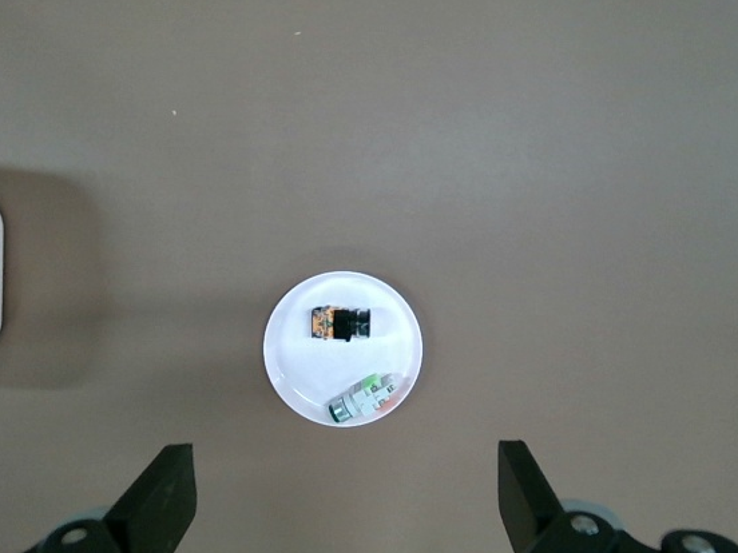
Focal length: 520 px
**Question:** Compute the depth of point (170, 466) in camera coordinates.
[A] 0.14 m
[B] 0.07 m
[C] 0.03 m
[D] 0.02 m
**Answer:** [A] 0.14 m

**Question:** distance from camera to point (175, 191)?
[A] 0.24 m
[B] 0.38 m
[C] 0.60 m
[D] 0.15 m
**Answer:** [C] 0.60 m

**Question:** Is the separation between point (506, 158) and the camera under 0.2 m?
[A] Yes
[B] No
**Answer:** [B] No

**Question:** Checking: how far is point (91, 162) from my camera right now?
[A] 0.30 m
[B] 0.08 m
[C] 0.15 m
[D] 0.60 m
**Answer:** [D] 0.60 m

